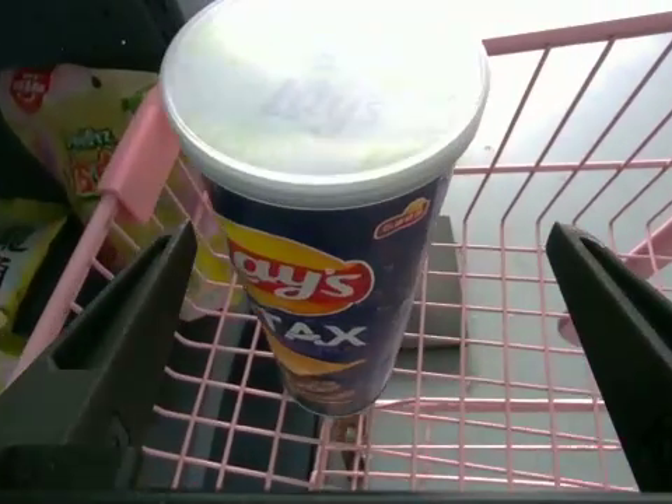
Please tell me the depth of the point at 53,142 as seen from the camera. Use inches.
13.3 inches
Can you tell how far the point at 136,209 is from the camera, in inches?
8.9 inches
The point at 73,37 vs the point at 2,144, which is nearer the lens?
The point at 73,37
Tell me the distance from the viewpoint to the point at 114,97. Use inches.
12.3 inches
Could you estimate how far the point at 154,466 is from the camera, in inches?
13.9 inches
